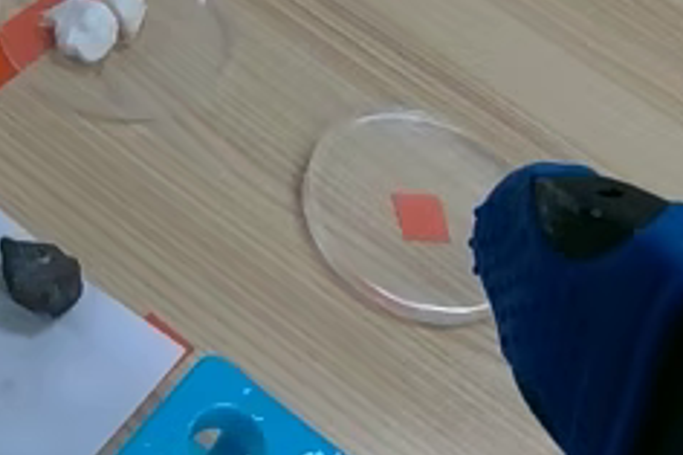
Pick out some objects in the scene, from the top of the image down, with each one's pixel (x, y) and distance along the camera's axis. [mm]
clear petri dish: [389, 198], 423 mm
dark rock: [41, 279], 350 mm

